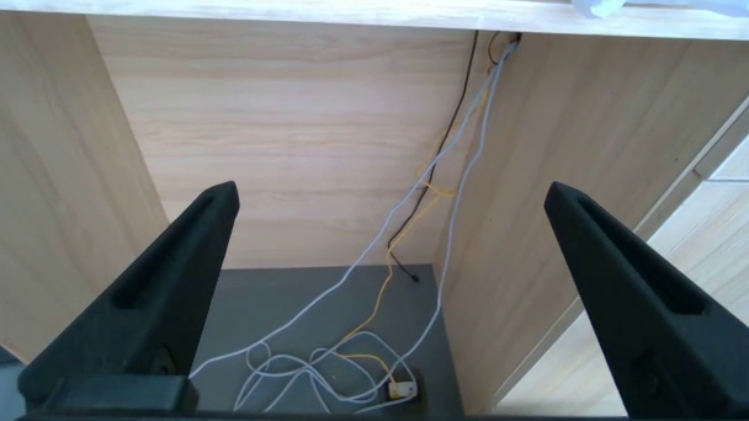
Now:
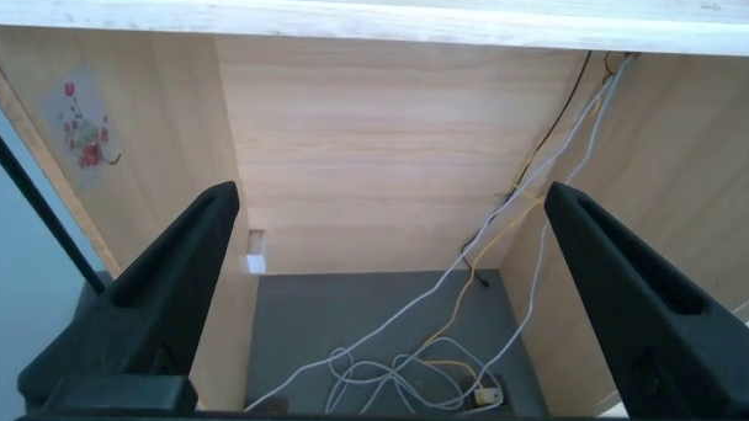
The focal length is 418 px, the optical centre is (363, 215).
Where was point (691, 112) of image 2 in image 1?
[551, 101]
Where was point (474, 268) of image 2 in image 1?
[402, 263]
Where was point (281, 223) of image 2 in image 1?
hidden
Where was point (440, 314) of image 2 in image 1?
[365, 308]
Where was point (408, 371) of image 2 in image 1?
[324, 364]
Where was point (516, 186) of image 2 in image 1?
[432, 180]
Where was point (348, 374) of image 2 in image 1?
[263, 368]
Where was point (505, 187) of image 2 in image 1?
[420, 181]
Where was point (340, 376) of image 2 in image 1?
[255, 369]
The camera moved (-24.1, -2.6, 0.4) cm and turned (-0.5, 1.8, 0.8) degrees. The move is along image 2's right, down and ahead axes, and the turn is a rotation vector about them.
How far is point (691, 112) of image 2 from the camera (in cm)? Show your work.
In image 1: (551, 101)
Lens distortion: small
Without the rotation = (551, 101) rotated by (0.5, -1.8, -0.8) degrees = (534, 96)
Shift in x = 534 - 691 = -157 px
Pixels from centre = 534 - 363 = 171 px
Depth = (focal length * move right - pixels from centre * move ahead) / shift = (418 * (-24.1) - 171 * 0.4) / (-157) = (-10073.8 - 68.4) / (-157) = -10142.2 / (-157) = 64.6 cm
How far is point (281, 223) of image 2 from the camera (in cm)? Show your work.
In image 1: hidden, so can't triangulate
Depth by eye ≈ 104.1 cm
